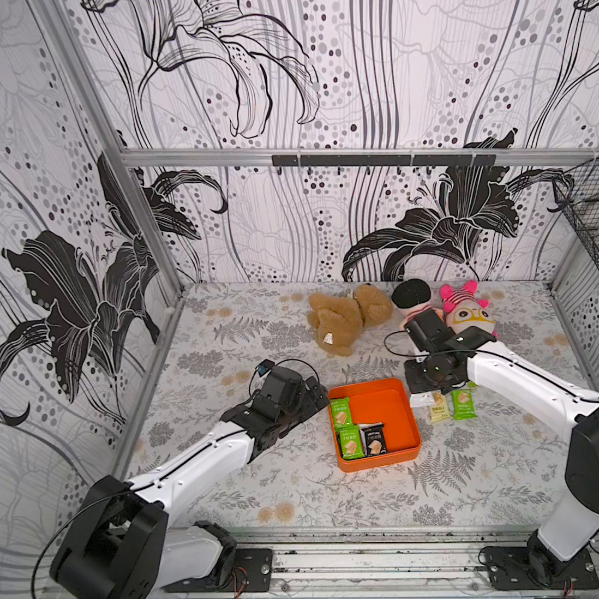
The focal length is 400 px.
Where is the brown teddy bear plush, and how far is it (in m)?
(339, 323), 1.012 m
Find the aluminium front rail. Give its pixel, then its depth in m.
(369, 559), 0.769 m
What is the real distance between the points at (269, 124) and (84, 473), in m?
0.87
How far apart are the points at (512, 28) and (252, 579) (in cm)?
114.9
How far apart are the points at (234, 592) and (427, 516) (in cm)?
39.3
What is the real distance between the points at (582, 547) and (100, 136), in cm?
119.7
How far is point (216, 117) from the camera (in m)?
0.88
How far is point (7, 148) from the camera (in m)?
0.64
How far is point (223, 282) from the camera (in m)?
1.26
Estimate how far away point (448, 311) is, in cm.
110.9
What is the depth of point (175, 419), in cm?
96.3
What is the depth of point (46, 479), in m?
0.75
